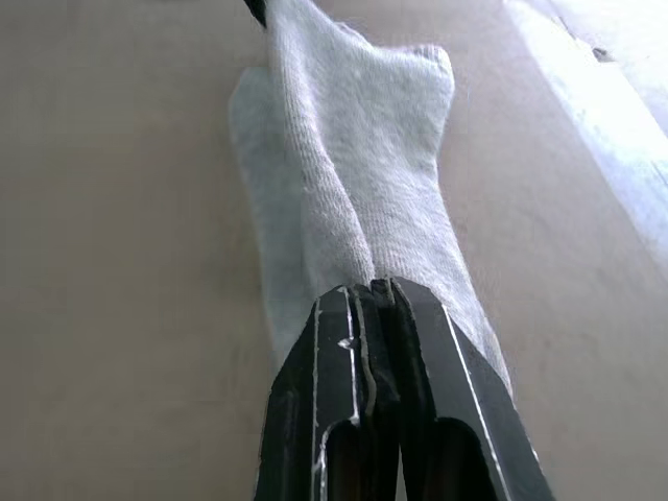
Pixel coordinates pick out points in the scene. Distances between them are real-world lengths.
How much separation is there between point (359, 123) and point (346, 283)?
2.96 inches

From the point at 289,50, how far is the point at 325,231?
8.5cm

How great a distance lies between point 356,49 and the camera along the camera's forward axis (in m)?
0.17

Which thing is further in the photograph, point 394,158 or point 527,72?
point 527,72

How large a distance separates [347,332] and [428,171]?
4.21 inches

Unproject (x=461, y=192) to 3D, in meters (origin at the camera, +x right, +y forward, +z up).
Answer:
(0.054, 0.175, 0.023)

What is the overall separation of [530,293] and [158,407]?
13.5 cm

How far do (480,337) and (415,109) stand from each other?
9.6 centimetres

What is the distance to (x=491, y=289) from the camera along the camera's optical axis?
0.507ft

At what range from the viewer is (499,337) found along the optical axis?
0.14 metres

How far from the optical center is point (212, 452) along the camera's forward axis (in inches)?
3.93

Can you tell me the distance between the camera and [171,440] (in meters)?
0.10

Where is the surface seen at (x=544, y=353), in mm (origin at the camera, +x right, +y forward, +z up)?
(74, 144, -38)

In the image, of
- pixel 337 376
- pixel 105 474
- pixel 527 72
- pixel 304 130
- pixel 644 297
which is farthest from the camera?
pixel 527 72

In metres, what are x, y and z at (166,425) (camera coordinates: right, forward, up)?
(-0.042, 0.101, -0.044)

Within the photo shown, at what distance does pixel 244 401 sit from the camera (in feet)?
0.35

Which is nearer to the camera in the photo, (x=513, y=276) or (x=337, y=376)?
(x=337, y=376)

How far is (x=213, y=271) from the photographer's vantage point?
0.12 m

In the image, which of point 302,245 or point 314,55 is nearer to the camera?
point 302,245

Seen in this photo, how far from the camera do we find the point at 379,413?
0.202 feet

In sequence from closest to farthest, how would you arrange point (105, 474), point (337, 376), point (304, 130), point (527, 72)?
1. point (337, 376)
2. point (105, 474)
3. point (304, 130)
4. point (527, 72)

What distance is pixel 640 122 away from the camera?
226 mm

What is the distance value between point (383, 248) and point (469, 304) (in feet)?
0.12
